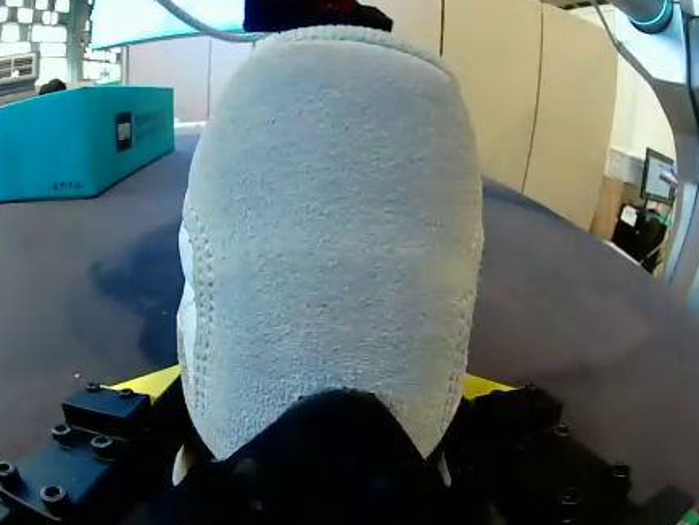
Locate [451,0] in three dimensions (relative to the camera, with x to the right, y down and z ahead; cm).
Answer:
(73.4, -169.9, 168.9)

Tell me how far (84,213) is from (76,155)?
8.8 cm

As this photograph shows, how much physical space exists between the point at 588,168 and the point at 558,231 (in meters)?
2.716

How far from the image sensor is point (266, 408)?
57mm

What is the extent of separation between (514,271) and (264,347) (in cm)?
25.5

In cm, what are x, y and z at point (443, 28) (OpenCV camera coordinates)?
(66.4, -151.2, 179.1)

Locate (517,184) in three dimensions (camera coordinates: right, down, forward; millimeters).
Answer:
(1310, -576, 2353)

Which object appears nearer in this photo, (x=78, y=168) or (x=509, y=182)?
(x=78, y=168)

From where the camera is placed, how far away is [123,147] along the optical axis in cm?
39.3

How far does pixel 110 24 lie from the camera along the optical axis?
1006mm

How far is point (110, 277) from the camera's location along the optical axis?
0.624 feet

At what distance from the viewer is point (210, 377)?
5.9 centimetres

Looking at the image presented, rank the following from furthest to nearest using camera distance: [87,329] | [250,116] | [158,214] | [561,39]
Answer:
[561,39] → [158,214] → [87,329] → [250,116]

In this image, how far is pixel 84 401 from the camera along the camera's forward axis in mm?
57

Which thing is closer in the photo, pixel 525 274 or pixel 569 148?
pixel 525 274

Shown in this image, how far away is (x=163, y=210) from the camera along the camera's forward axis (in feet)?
1.022

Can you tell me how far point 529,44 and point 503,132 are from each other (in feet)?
2.385

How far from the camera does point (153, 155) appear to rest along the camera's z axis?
520 millimetres

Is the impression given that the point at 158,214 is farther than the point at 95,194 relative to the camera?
No

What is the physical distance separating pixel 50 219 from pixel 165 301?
23.8 cm

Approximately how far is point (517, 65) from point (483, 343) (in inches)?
99.22

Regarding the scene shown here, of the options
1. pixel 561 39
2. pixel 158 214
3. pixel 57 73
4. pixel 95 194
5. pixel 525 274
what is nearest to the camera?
pixel 525 274

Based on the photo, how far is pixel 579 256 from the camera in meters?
0.306
